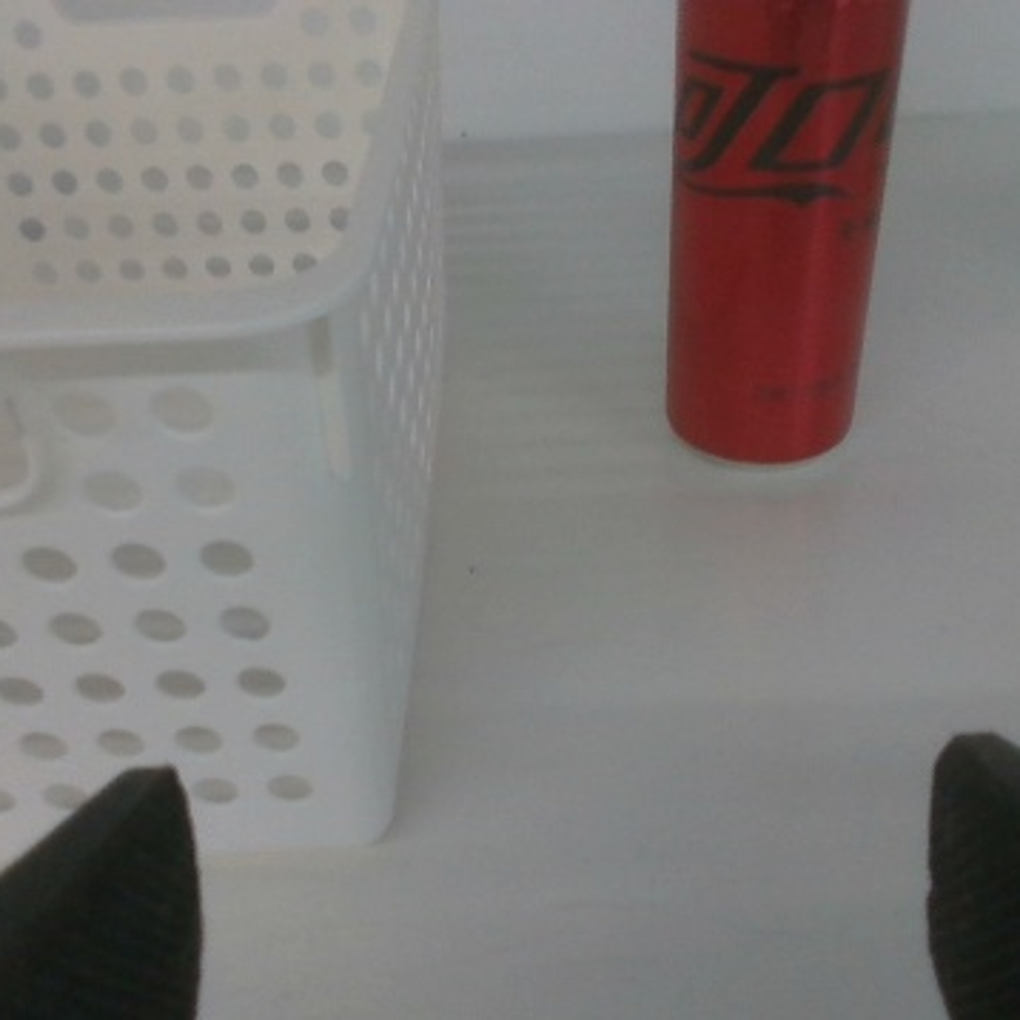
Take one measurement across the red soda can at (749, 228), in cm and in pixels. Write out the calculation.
Physical size ≈ 5.2 cm
Edges: (670, 226), (875, 233)
Size in the image = √((875 − 670)² + (233 − 226)²) = 205 px
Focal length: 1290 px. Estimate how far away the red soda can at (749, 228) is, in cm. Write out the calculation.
Depth = focal length × physical size ÷ size in the image = 1290 × 5.2 ÷ 205 = 32.7 cm
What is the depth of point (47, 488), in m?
0.207
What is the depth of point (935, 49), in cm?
58.0
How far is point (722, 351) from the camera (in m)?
0.351
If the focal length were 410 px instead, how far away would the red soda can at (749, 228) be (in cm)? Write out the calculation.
Depth = focal length × physical size ÷ size in the image = 410 × 5.2 ÷ 205 = 10.4 cm
